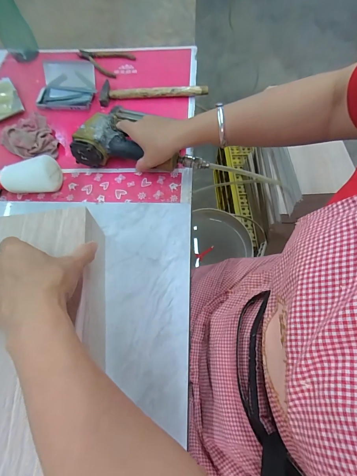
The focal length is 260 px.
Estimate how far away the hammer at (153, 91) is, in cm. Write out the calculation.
Edges: (98, 99), (207, 87)
Physical size parallel to the image plane: about 25.3 cm
Size in the image = sqrt((207 - 98)^2 + (99 - 87)^2) = 110 px
Depth = focal length * physical size / size in the image = 260 * 25.3 / 110 = 59.8 cm
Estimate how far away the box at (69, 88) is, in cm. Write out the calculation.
Edges: (39, 92), (95, 92)
Physical size parallel to the image plane: about 13.2 cm
Size in the image = 95 - 39 = 56 px
Depth = focal length * physical size / size in the image = 260 * 13.2 / 56 = 61.3 cm
